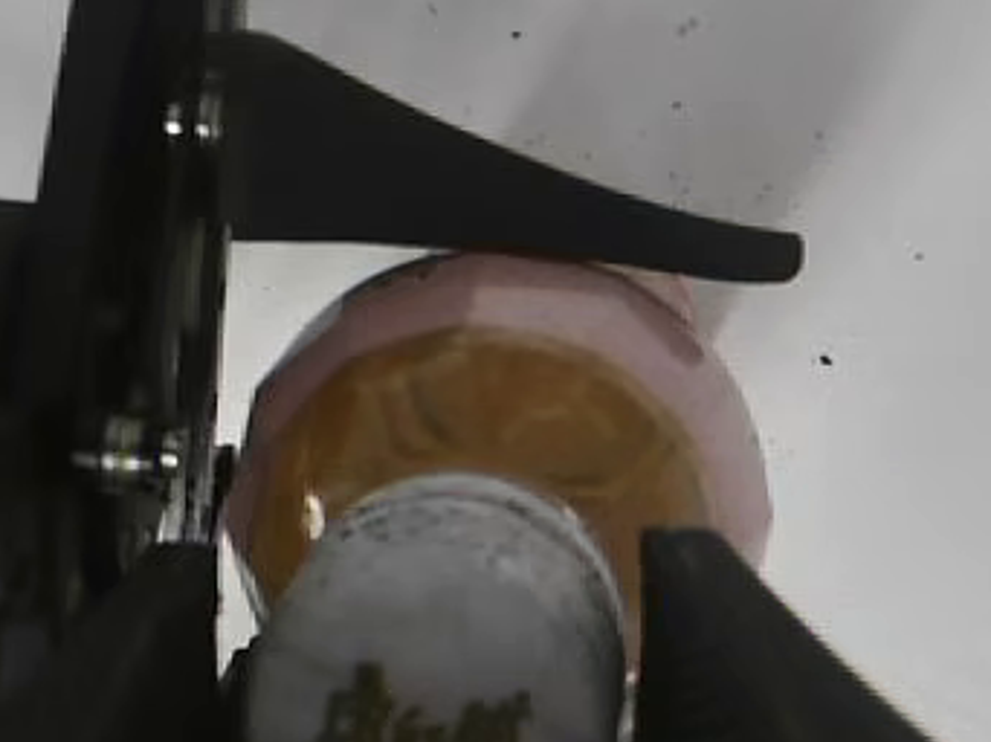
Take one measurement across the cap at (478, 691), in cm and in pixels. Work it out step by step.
True size ≈ 2.9 cm
Edge pixels: (244, 691), (624, 691)
Apparent size = 624 - 244 = 380 px
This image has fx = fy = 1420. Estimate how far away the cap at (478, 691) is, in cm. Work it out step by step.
Depth = focal length · true size / apparent size = 1420 · 2.9 / 380 = 10.8 cm
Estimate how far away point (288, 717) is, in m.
0.108
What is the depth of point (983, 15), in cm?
30.2
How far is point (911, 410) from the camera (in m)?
0.316
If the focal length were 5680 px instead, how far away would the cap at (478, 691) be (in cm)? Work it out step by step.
Depth = focal length · true size / apparent size = 5680 · 2.9 / 380 = 43.3 cm
